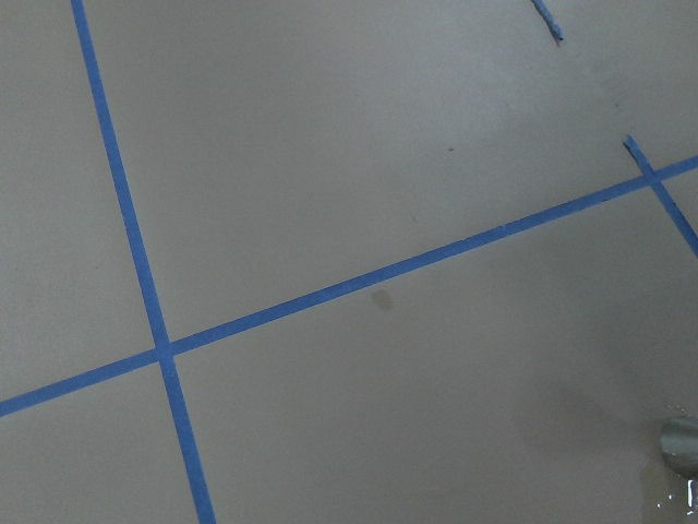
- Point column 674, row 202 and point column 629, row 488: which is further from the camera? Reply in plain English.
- Point column 674, row 202 sits farther back.
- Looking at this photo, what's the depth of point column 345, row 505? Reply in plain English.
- Somewhere near 32.6 cm.
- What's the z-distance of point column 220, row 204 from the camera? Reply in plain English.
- The depth is 39.7 cm.
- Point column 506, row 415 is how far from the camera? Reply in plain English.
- It's roughly 34.6 cm from the lens.
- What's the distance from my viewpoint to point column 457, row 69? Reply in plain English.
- I'd say 44.5 cm.
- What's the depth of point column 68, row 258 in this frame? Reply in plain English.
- Somewhere near 38.1 cm.
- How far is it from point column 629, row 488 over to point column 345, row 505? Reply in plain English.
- roughly 18.7 cm
